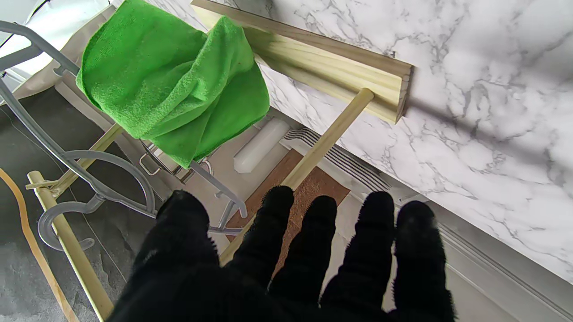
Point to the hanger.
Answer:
(89, 179)

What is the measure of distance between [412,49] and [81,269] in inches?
15.38

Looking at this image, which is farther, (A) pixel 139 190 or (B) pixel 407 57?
(A) pixel 139 190

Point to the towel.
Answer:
[174,85]

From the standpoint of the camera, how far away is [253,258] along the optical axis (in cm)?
11.0

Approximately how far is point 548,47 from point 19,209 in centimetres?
107.8

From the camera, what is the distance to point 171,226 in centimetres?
8.4

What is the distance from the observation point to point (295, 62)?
30.5 cm

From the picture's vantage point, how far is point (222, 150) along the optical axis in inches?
23.85

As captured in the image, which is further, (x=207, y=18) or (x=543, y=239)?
(x=207, y=18)

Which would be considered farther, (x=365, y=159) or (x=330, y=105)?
(x=365, y=159)

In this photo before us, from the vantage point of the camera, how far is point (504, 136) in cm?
20.5

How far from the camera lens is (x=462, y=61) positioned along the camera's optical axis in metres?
0.174

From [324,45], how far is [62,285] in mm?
755

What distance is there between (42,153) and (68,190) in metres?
0.205

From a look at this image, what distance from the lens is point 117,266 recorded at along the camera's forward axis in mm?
549

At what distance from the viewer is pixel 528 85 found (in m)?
0.157

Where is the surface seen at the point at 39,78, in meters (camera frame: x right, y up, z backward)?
(-0.746, 0.286, -0.741)

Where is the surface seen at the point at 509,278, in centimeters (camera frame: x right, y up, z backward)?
(38.1, -17.9, -40.1)
